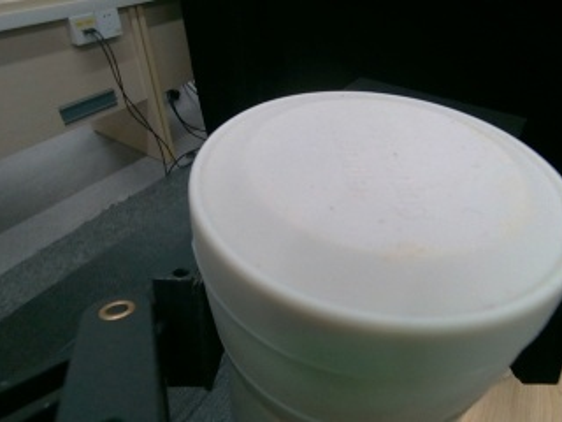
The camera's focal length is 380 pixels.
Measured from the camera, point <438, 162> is 7.1 centimetres away.
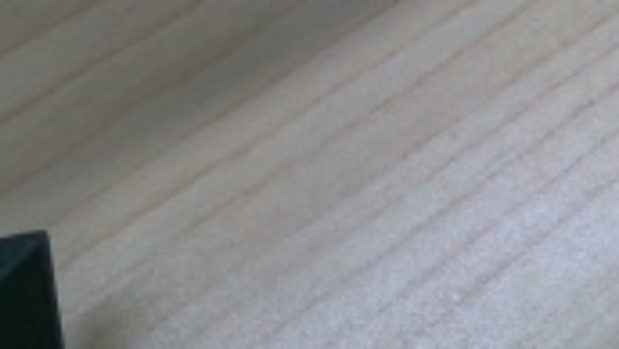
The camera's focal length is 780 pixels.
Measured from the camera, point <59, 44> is 15.4 centimetres away.
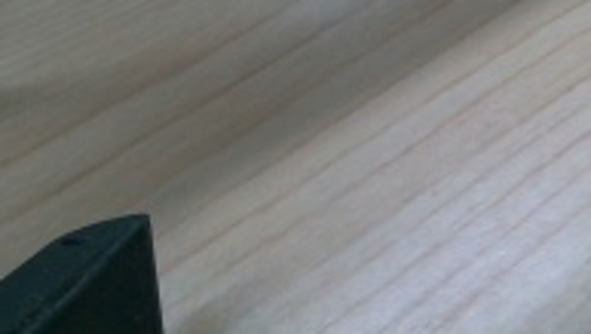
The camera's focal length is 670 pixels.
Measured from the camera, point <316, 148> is 15.5 centimetres away.
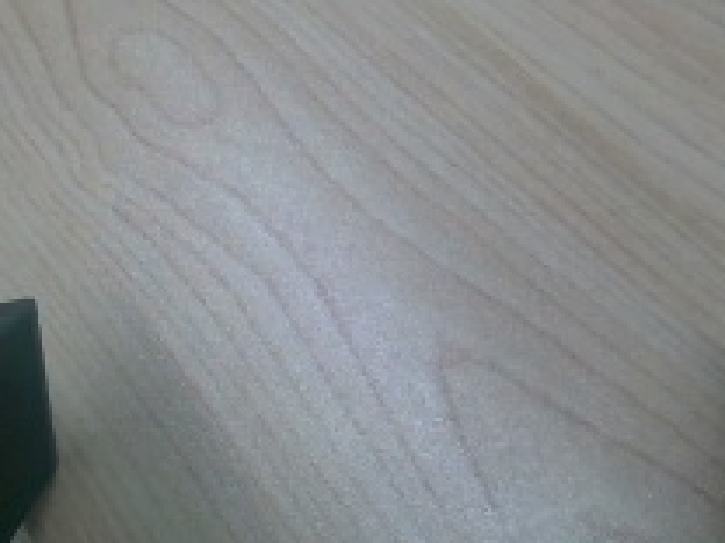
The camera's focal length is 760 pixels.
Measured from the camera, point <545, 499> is 10.3 centimetres away.
